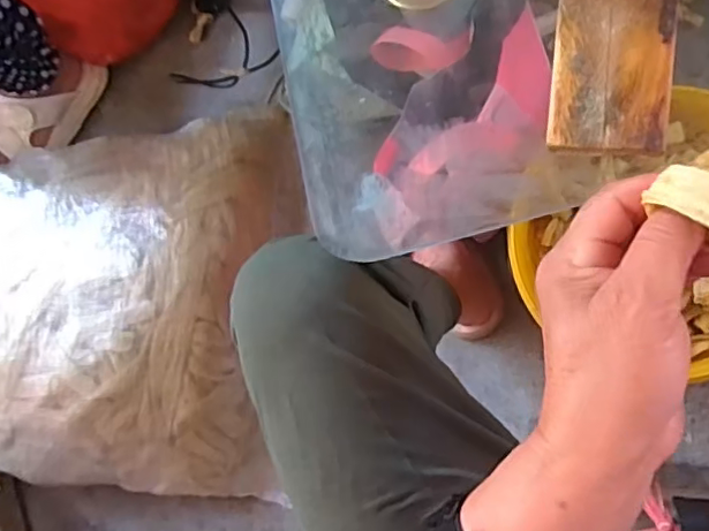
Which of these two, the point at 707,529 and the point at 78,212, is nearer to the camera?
the point at 707,529

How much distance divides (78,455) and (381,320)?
1.863 feet

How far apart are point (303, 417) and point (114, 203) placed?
1.803ft

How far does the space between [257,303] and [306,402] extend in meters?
0.07

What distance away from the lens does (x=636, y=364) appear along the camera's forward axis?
0.23 m

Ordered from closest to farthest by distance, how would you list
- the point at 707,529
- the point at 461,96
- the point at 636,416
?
the point at 636,416, the point at 707,529, the point at 461,96

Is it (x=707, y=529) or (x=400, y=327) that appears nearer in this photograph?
(x=707, y=529)

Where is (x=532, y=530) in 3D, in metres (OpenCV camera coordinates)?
(0.068, 0.100, 0.249)

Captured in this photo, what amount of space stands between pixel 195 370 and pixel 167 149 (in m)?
0.30

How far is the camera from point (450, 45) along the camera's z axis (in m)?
0.61

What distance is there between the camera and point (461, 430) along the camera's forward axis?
0.40 m

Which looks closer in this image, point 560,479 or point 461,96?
point 560,479

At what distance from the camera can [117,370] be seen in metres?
0.80

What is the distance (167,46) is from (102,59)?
10.5cm

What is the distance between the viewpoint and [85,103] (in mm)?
1059

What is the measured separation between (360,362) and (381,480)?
6.7cm

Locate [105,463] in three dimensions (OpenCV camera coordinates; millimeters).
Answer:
(-290, 233, 847)

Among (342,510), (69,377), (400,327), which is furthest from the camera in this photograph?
(69,377)

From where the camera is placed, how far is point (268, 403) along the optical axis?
0.41 metres

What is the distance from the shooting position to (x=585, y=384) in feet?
0.78

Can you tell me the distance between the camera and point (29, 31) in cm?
93.8

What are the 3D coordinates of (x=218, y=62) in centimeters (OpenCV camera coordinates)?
(-20.6, -31.6, 103.7)

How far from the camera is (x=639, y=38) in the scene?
1.078 ft
